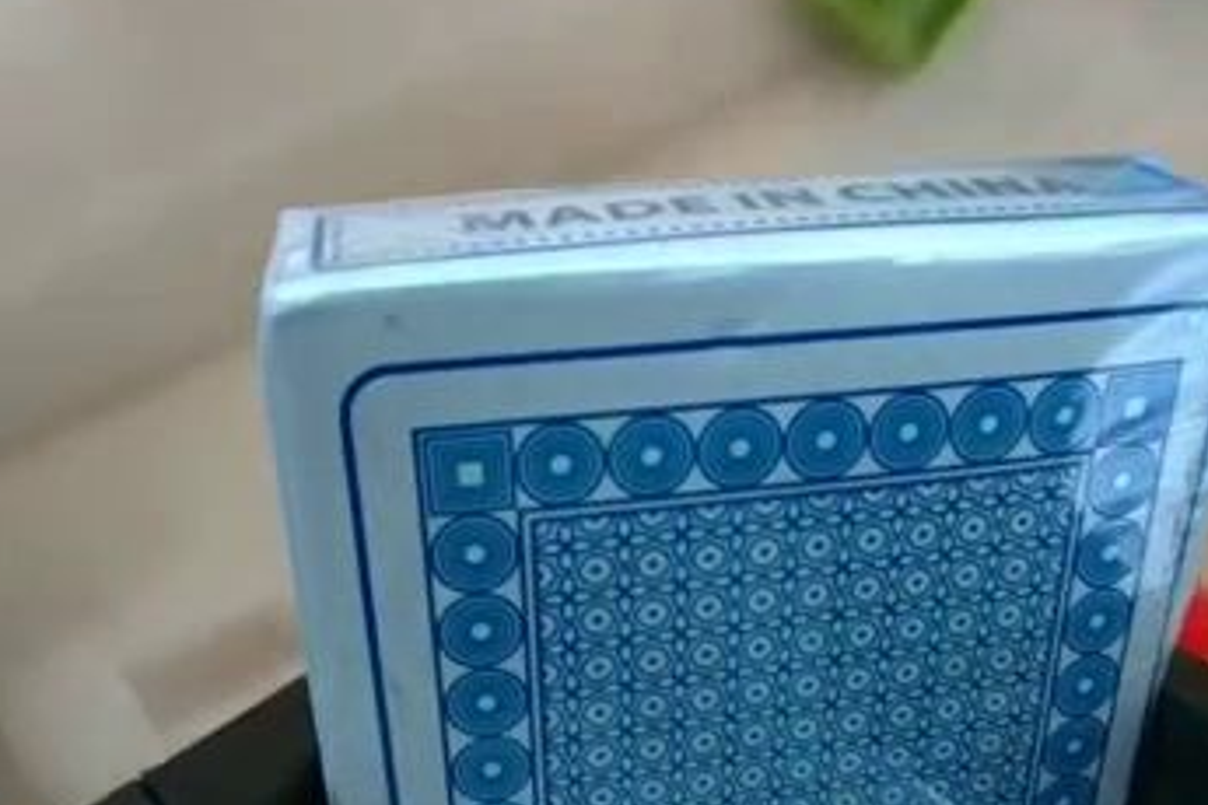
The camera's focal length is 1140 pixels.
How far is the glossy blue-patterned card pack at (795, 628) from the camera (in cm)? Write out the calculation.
True span ≈ 6.2 cm
Edge pixels: (302, 628), (1174, 628)
Apparent span = 1174 - 302 = 872 px
Depth = focal length × true span / apparent span = 1140 × 6.2 / 872 = 8.1 cm
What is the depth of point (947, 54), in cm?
24.1
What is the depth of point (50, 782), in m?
0.267
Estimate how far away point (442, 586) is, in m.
0.072
